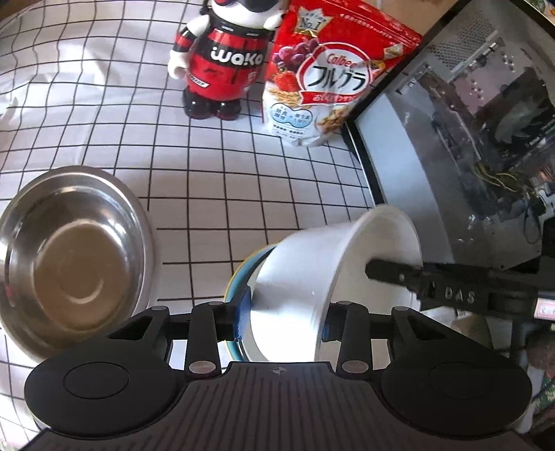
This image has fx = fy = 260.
depth of pixel (384, 305)
Answer in cm. Tell me briefly.
Somewhere near 18 centimetres.
How far is pixel (324, 114) from me, looking through this camera (cm)? Tell me briefly.
Approximately 34 centimetres.
What distance separates pixel (453, 223) from pixel (215, 290) (cm)? Tell me briefly.
approx 30 centimetres
